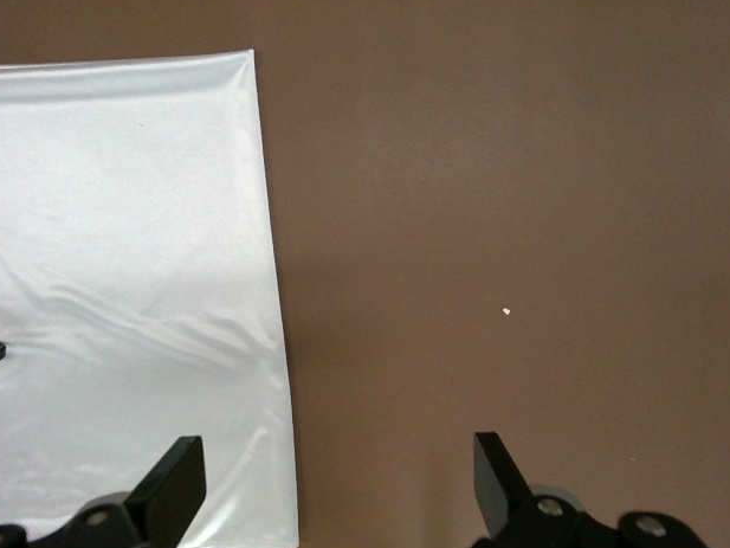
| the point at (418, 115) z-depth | 0.571 m |
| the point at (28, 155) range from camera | 0.568 m |
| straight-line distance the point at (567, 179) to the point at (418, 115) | 0.209 m |
